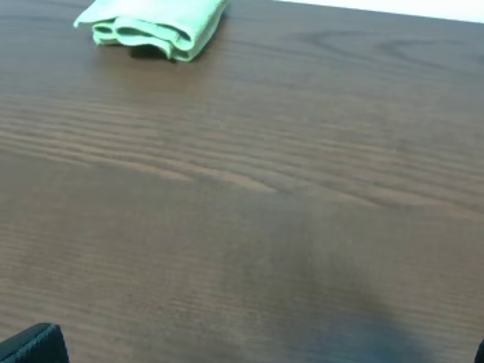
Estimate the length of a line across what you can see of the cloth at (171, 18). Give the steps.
Physical size ≈ 12.9 cm
Opposite edges: (94, 3), (216, 28)
Size in pixels = √((216 − 94)² + (28 − 3)²) = 125 px
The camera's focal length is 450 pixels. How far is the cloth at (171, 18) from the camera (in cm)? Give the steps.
Distance from the camera = focal length × physical size / size in pixels = 450 × 12.9 / 125 = 46.4 cm
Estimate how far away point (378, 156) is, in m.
0.359
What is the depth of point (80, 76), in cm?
42.5
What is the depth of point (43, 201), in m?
0.308
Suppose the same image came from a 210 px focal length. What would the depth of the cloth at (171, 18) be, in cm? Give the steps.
Distance from the camera = focal length × physical size / size in pixels = 210 × 12.9 / 125 = 21.7 cm
